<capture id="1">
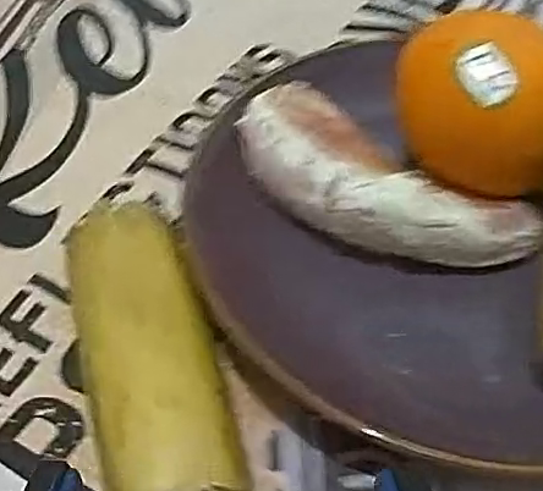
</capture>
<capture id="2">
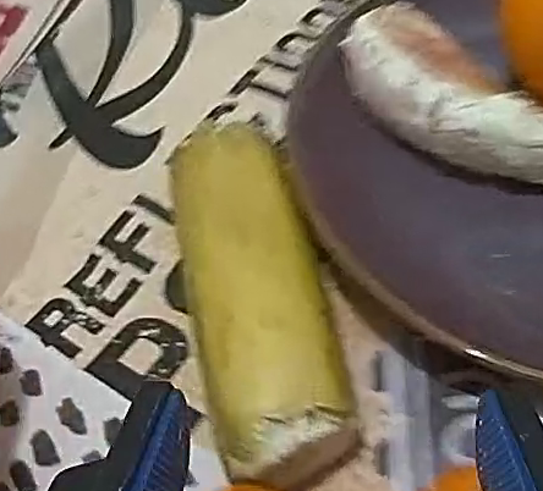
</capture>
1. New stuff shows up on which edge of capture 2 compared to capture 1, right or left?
left
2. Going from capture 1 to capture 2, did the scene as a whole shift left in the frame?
no
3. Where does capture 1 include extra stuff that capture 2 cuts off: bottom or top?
top
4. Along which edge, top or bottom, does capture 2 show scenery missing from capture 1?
bottom
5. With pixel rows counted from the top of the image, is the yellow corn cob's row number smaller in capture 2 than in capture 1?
yes
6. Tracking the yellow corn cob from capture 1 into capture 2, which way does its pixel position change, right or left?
right
